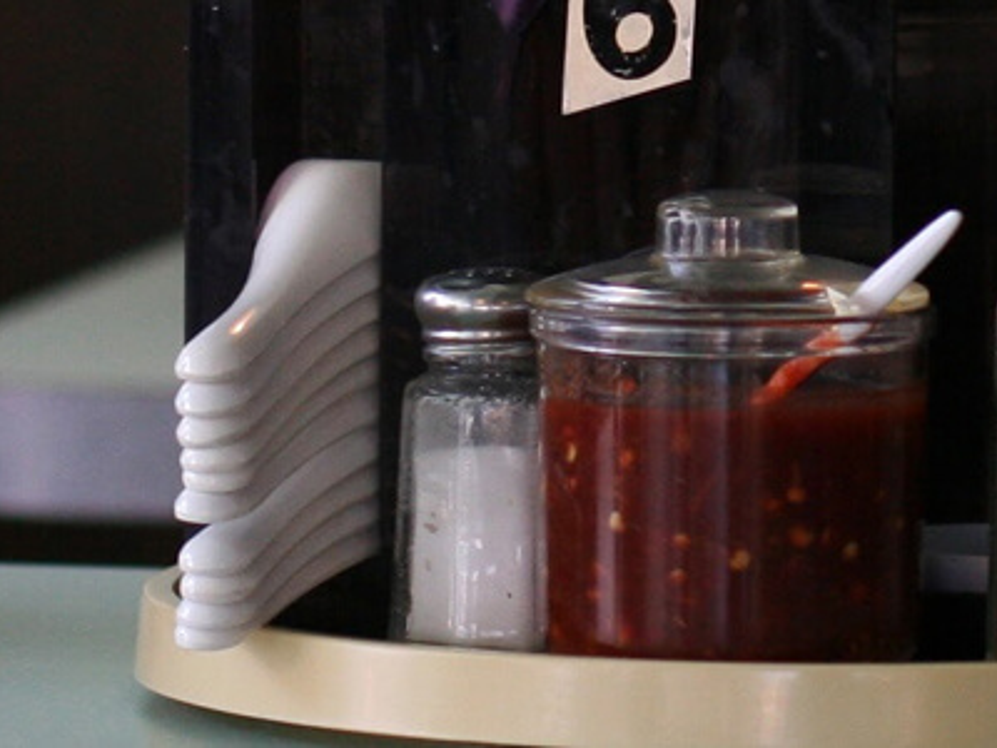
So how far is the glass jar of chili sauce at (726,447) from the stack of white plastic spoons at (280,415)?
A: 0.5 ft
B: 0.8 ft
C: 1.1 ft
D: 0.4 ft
D: 0.4 ft
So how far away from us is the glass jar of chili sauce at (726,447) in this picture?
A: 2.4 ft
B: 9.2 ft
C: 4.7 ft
C: 4.7 ft
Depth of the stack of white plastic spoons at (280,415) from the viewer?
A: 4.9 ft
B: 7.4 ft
A: 4.9 ft
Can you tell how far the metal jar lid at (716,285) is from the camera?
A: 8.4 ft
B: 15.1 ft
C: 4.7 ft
C: 4.7 ft
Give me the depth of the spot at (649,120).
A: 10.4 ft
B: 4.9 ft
B: 4.9 ft
